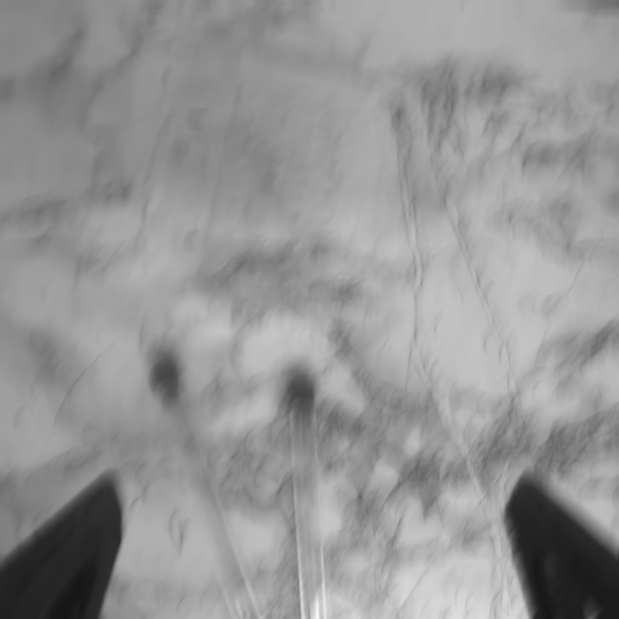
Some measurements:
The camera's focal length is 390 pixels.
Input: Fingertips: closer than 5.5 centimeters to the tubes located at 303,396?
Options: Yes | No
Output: No
